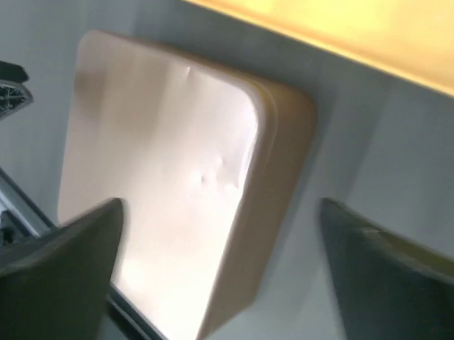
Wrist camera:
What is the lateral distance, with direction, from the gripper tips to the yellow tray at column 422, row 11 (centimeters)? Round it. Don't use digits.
right by eleven centimetres
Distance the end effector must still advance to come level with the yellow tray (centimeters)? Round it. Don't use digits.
ten centimetres
